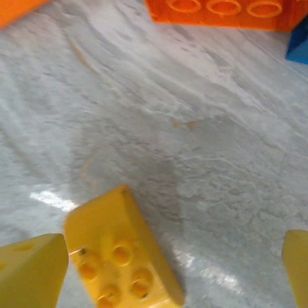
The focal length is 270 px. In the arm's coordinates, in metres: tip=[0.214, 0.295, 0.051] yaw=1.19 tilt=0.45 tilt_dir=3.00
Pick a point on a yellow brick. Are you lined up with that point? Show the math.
Yellow brick: at (119, 253)
Spot straight below the gripper: (183, 217)
Error right in the picture ≈ -0.025 m
Error up in the picture ≈ -0.010 m
Picture right, in the arm's axes = (cos(yaw), sin(yaw)) = (cos(1.19), sin(1.19)) = (0.372, 0.928)
Picture up, in the arm's axes = (-sin(yaw), cos(yaw)) = (-0.928, 0.372)
Move = error right · picture right + error up · picture up = -0.025 · (0.372, 0.928) + (-0.010) · (-0.928, 0.372) = (0.000, -0.027) m
New position = tip + move = (0.214, 0.295) + (0.000, -0.027) = (0.214, 0.268) m
Length of the move = √(0.000² + (-0.027)²) = 0.027 m
Lined up (within 0.02 m)? 0.027 ≥ 0.02, so no
